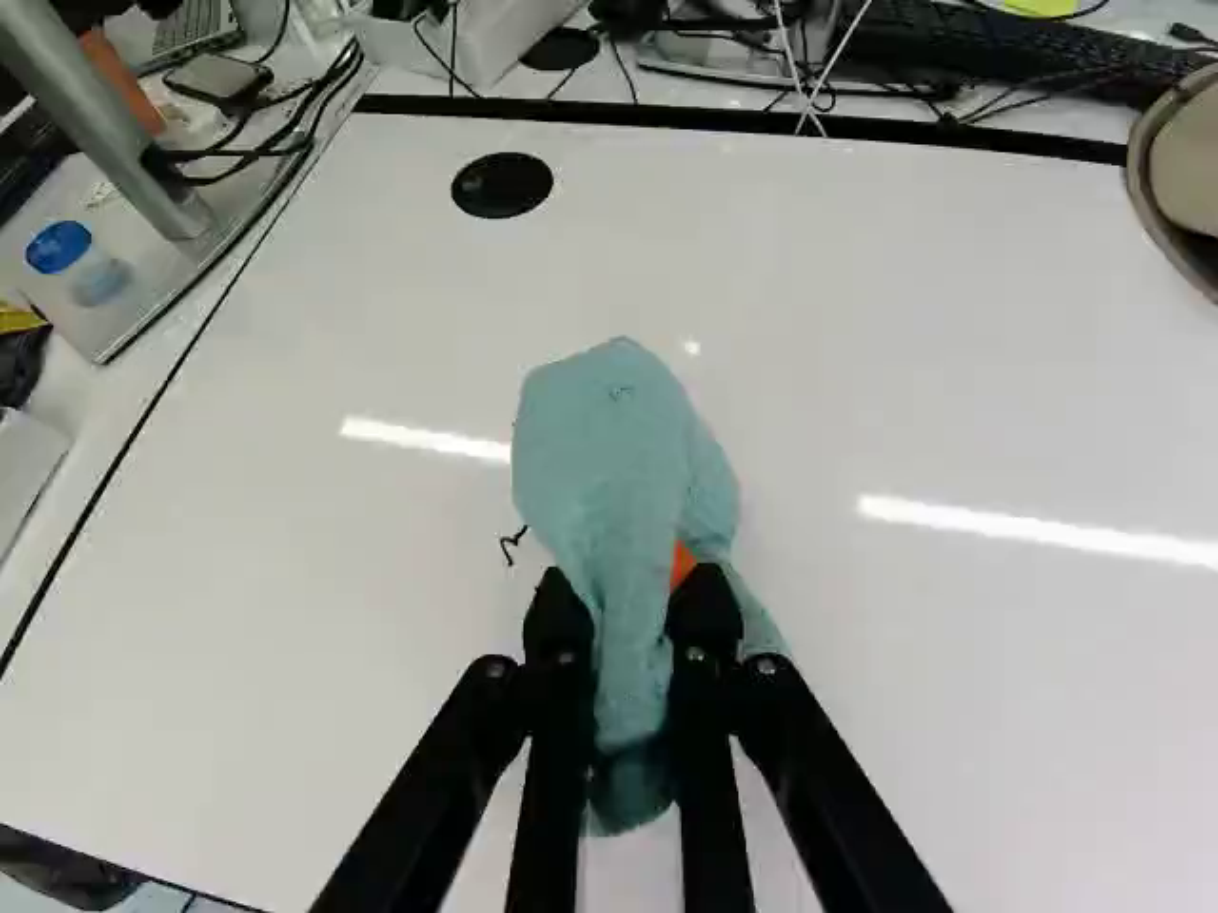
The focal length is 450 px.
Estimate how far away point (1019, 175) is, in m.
0.372
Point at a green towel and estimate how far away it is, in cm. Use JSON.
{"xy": [623, 476], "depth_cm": 13.0}
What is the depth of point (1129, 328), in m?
0.301
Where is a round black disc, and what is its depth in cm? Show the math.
Pixel: (501, 185)
Endpoints: (451, 185), (552, 185)
Size in the image = 552 − 451 = 101 px
True size ≈ 8.6 cm
Depth = focal length × true size ÷ size in the image = 450 × 8.6 ÷ 101 = 38.3 cm
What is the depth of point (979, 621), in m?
0.228
